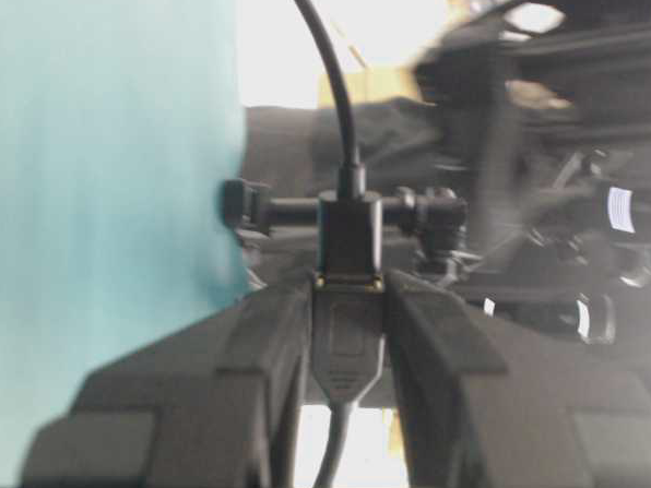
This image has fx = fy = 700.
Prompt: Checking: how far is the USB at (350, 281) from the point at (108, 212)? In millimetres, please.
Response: 258

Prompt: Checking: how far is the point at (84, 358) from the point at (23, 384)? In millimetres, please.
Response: 46

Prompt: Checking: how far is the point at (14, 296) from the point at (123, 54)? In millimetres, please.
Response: 158

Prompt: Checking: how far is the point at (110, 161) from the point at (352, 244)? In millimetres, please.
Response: 262

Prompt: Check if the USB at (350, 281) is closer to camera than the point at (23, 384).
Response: Yes.

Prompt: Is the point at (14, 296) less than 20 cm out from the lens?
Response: No.

